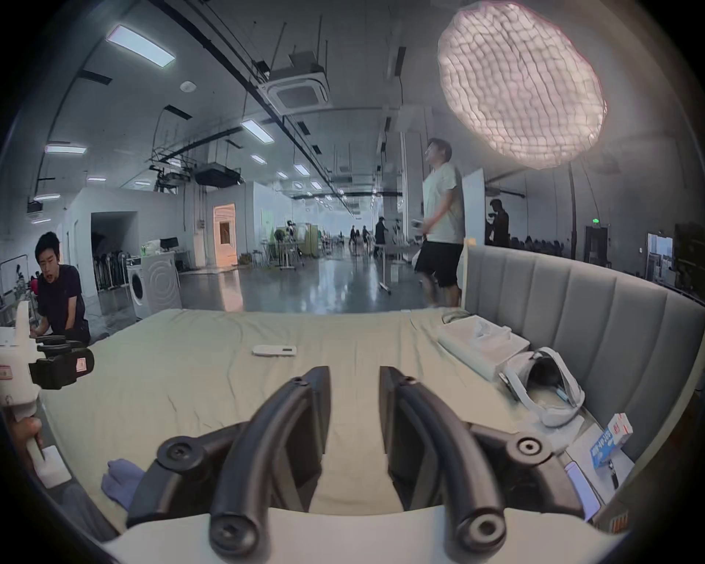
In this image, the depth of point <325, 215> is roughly 705.9 centimeters.
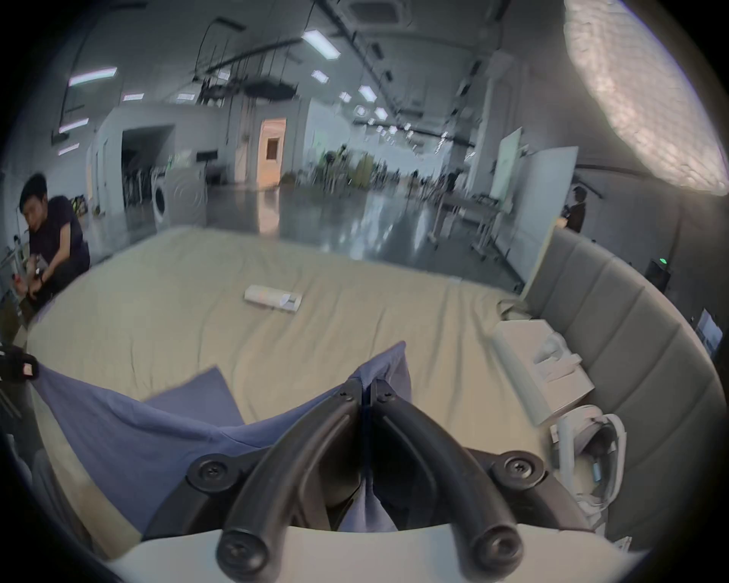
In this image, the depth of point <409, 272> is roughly 82.1 centimeters.
